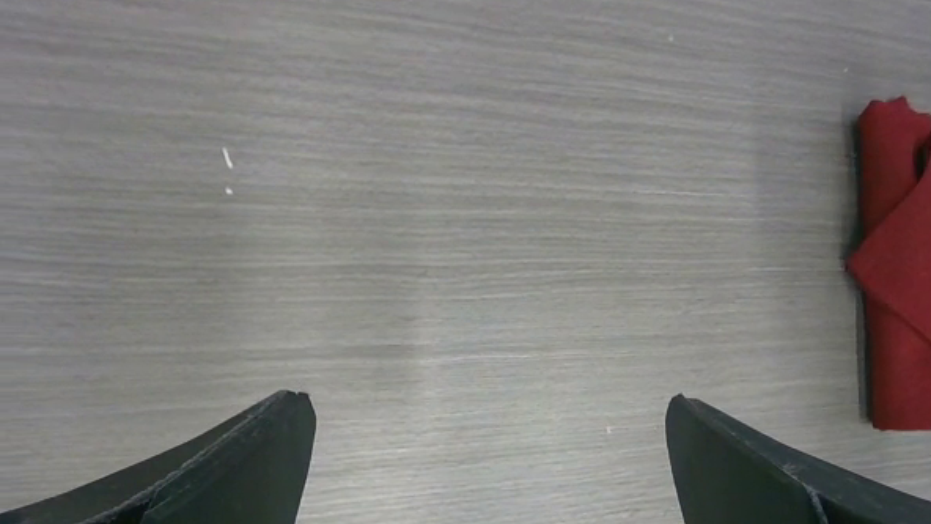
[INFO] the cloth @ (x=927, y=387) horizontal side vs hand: Right
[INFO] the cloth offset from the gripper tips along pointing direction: 0.162 m
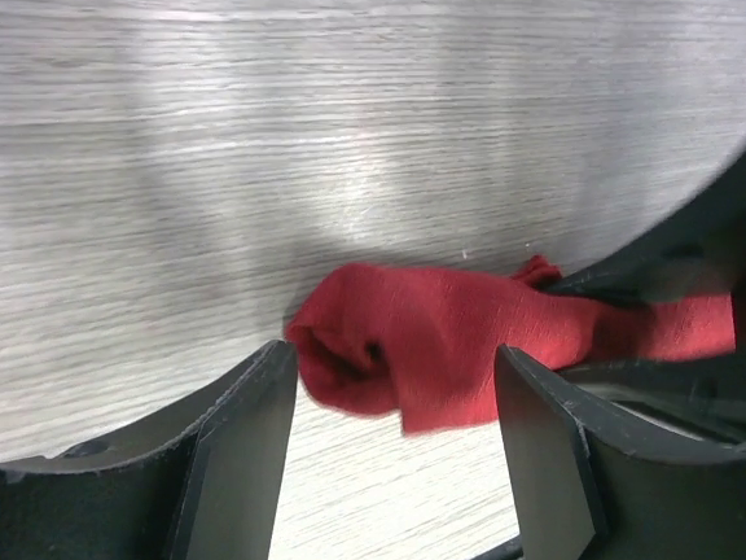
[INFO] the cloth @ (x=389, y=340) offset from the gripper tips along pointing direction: 0.013 m
